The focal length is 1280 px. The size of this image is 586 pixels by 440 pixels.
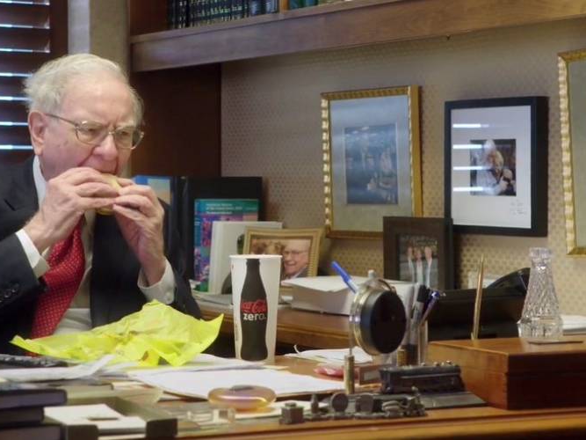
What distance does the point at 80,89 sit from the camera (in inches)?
99.6

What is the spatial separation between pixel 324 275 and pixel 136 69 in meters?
0.84

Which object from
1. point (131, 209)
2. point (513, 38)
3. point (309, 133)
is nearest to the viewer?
point (131, 209)

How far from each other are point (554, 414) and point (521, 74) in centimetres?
153

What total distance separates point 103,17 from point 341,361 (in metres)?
1.95

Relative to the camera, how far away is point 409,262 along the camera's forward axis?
3226 millimetres

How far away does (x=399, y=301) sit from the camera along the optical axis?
181 centimetres

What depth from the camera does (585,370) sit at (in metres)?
1.68

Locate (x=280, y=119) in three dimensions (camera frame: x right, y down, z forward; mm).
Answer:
(-36, -298, 3784)

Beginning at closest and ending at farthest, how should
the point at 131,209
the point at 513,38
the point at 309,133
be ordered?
the point at 131,209 < the point at 513,38 < the point at 309,133

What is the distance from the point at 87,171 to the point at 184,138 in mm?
1521

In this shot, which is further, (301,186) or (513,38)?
(301,186)

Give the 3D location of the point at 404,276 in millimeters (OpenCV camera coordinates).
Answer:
(282, 143, 3230)

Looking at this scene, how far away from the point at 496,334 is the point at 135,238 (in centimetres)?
73

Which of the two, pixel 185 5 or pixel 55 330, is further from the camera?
pixel 185 5

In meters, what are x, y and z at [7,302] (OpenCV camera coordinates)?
(-0.51, 0.15, 2.30)

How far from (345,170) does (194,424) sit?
2.11 m

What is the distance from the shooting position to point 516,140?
2983 millimetres

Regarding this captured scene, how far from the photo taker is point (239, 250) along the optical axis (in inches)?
141

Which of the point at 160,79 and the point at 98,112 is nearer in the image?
the point at 98,112

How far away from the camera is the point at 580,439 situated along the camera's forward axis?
156cm

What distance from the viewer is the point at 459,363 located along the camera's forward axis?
1749 millimetres

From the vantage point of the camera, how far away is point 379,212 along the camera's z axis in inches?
134
